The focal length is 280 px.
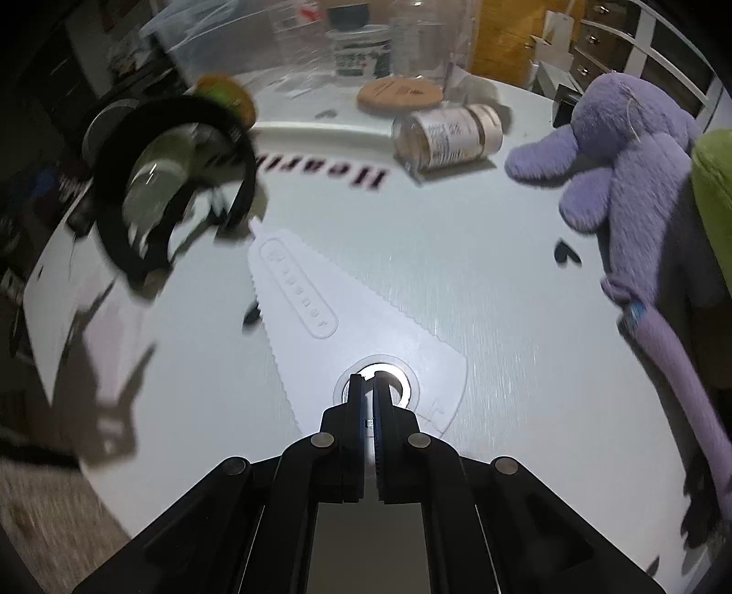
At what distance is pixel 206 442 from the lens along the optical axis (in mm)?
135

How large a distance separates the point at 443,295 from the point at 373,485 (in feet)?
0.366

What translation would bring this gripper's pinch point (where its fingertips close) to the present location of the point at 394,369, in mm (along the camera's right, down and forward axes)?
(12, -9, 8)

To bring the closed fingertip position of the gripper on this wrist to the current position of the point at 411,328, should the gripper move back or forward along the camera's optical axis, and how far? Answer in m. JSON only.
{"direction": "forward", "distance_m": 0.020}

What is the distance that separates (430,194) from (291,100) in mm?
274

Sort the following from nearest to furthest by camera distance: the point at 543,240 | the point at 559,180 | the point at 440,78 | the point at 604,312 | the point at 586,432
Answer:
1. the point at 586,432
2. the point at 604,312
3. the point at 543,240
4. the point at 559,180
5. the point at 440,78

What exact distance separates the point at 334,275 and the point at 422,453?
0.120 metres

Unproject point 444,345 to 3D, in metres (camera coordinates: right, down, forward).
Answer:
(0.040, 0.016, 0.145)

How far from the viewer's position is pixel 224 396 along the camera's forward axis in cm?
14.6

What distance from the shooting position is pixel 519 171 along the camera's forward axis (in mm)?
191

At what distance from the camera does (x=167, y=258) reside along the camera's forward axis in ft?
0.592

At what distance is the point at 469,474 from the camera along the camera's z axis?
7.1cm

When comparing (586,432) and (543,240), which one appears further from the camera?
(543,240)

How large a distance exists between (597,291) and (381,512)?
19.6cm

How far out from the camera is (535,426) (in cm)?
12.4

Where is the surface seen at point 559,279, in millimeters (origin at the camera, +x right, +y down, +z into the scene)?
(129, -24, 158)

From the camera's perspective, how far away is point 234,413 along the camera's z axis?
0.141m

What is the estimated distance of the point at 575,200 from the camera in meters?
0.167

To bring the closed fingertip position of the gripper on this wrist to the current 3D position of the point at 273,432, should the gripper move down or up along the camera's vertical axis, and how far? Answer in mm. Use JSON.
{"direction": "down", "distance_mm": 27}

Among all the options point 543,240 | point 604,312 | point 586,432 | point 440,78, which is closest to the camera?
point 586,432

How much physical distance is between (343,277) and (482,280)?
0.085 m

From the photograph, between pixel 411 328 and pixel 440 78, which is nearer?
pixel 411 328

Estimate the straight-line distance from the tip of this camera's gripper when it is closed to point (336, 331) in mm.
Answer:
41

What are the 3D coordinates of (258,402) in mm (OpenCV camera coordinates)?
(-61, 49, 143)

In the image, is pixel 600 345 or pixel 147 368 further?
pixel 147 368

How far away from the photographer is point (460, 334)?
0.150m

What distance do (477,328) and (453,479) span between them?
102mm
